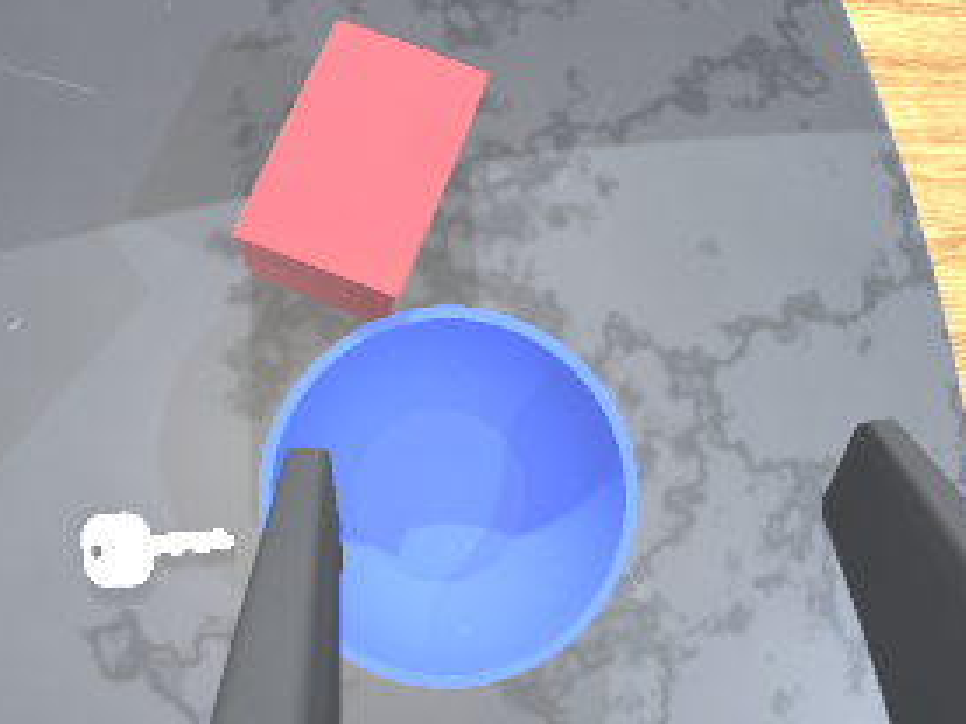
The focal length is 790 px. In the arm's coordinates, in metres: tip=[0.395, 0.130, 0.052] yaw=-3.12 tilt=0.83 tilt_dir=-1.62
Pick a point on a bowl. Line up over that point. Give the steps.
Bowl: pixel (463, 491)
Where the gripper would land if lowered straight down: (462, 483)
Error right in the picture ≈ 0.000 m
Error up in the picture ≈ -0.002 m
Picture right, in the arm's axes = (cos(yaw), sin(yaw)) = (cos(-3.12), sin(-3.12)) = (-1.000, -0.022)
Picture up, in the arm's axes = (-sin(yaw), cos(yaw)) = (0.022, -1.000)
Move = error right * picture right + error up * picture up = 0.000 * (-1.000, -0.022) + (-0.002) * (0.022, -1.000) = (0.000, 0.002) m
New position = tip + move = (0.395, 0.130) + (0.000, 0.002) = (0.395, 0.132) m
Length of the move = sqrt(0.000^2 + 0.002^2) = 0.002 m
Lined up before the move (within 0.02 m)? 0.002 < 0.02, so yes
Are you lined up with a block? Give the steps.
Block: pixel (358, 173)
Where the gripper would land if lowered straight down: (462, 483)
Error right in the picture ≈ -0.026 m
Error up in the picture ≈ 0.076 m
Picture right, in the arm's axes = (cos(yaw), sin(yaw)) = (cos(-3.12), sin(-3.12)) = (-1.000, -0.022)
Picture up, in the arm's axes = (-sin(yaw), cos(yaw)) = (0.022, -1.000)
Move = error right * picture right + error up * picture up = -0.026 * (-1.000, -0.022) + 0.076 * (0.022, -1.000) = (0.028, -0.075) m
New position = tip + move = (0.395, 0.130) + (0.028, -0.075) = (0.423, 0.055) m
Length of the move = sqrt(0.028^2 + (-0.075)^2) = 0.080 m
Lined up (within 0.02 m)? 0.080 >= 0.02, so no
